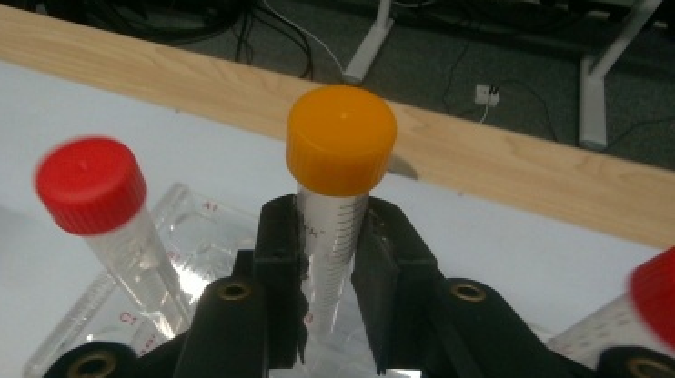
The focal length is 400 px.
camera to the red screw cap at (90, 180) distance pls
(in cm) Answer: 8.1 cm
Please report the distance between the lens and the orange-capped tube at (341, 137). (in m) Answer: 0.066 m
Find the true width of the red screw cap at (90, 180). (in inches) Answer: 0.7 in
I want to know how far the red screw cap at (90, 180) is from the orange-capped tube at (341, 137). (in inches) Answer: 2.0 in
